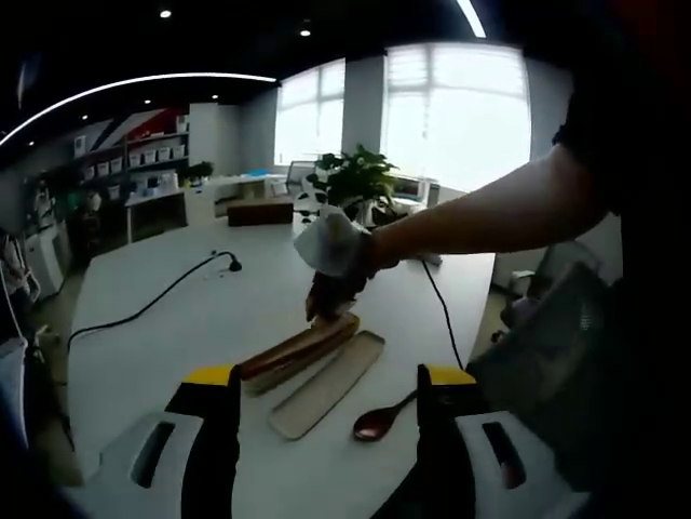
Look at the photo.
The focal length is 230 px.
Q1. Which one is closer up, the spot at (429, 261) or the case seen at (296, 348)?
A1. The case seen at (296, 348).

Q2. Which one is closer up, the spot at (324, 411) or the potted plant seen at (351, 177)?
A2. The spot at (324, 411).

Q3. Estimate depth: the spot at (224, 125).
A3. 465.9 cm.

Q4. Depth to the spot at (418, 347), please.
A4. 37.9 cm.

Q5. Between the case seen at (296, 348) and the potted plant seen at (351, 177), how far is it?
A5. 82.1 cm.

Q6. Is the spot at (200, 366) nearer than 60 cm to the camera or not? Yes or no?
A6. Yes.

